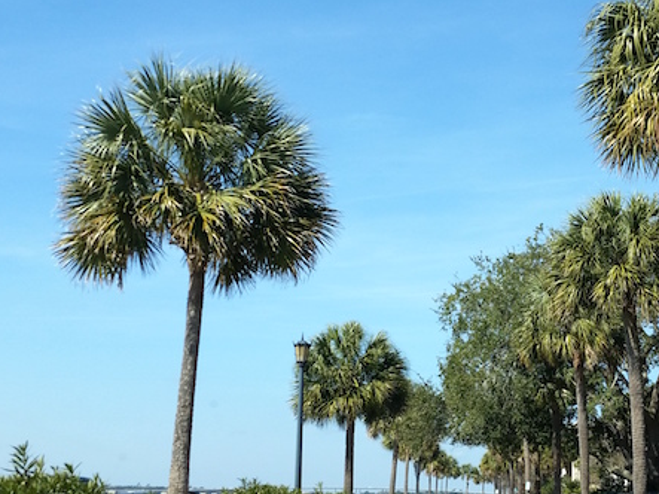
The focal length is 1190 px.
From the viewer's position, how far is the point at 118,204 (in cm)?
1937

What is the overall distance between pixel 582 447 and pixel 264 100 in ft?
75.7

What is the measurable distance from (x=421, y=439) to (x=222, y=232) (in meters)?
55.6

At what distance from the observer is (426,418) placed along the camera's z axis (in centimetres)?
6770

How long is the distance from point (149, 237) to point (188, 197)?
1041 mm

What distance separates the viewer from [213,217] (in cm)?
1882

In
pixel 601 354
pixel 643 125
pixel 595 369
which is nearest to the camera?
pixel 643 125

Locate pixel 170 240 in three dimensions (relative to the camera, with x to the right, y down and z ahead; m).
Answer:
(-2.56, -0.11, 19.83)

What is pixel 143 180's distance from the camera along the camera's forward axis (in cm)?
1970

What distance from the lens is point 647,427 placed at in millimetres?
40791

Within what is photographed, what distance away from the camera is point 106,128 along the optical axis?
64.8ft

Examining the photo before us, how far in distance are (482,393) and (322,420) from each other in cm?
684

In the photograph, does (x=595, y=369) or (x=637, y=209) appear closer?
(x=637, y=209)

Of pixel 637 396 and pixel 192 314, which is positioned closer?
pixel 192 314

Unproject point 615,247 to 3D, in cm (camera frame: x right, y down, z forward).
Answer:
(756, 3, 3099)

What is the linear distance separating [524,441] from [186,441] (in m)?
38.9

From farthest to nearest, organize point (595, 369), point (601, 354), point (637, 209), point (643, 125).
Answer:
point (595, 369), point (601, 354), point (637, 209), point (643, 125)

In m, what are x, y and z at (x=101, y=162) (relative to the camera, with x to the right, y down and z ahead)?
(-3.59, -1.35, 19.52)

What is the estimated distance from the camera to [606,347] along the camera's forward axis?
123ft

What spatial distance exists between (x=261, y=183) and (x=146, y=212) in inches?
73.5

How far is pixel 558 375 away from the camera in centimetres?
4850

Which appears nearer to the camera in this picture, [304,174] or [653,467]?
[304,174]

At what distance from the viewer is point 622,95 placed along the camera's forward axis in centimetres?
1916
